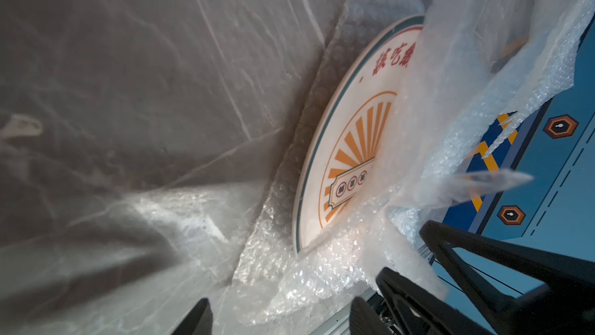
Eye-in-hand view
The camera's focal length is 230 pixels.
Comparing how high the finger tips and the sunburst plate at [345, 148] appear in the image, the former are lower.
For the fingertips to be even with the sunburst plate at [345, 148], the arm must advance 79 millimeters.
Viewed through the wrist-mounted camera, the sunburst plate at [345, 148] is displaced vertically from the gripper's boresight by 38 millimeters up.
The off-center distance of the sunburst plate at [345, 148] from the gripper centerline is 41 millimeters right.
